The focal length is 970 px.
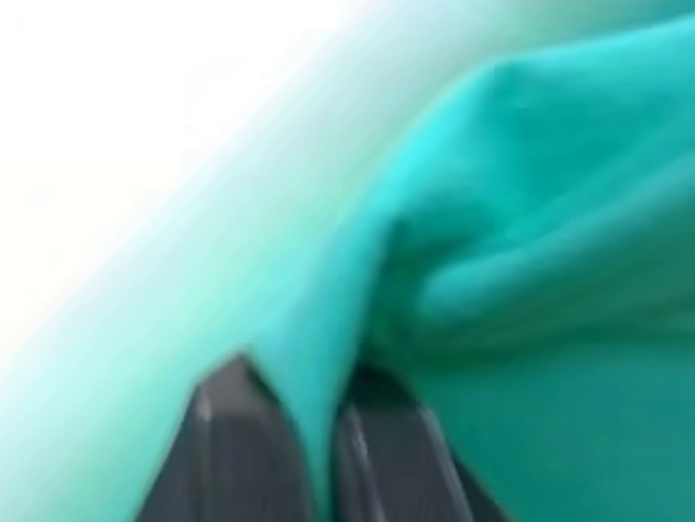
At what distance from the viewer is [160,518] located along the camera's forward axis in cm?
6.7

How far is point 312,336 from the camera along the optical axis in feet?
0.265

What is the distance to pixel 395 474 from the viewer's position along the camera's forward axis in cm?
7.0

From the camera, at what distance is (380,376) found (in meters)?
0.079

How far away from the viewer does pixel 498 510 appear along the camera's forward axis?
7.0 cm

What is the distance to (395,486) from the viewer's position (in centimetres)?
6.9

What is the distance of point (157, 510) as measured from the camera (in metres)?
0.068
